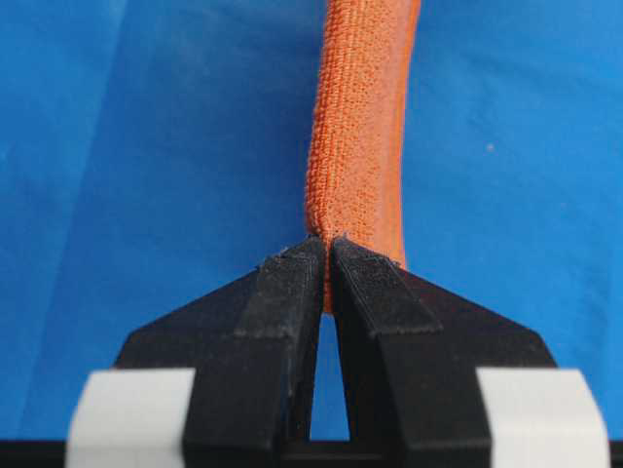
Seen from the camera, the spot at pixel (x=18, y=128) lies at a depth of 30.1 cm.
By my estimate, the spot at pixel (x=381, y=280) is 11.1 cm from the camera.
The spot at pixel (x=535, y=77) has a depth from the camera of 30.6 cm.
The spot at pixel (x=596, y=320) lies at roughly 29.0 cm from the camera.
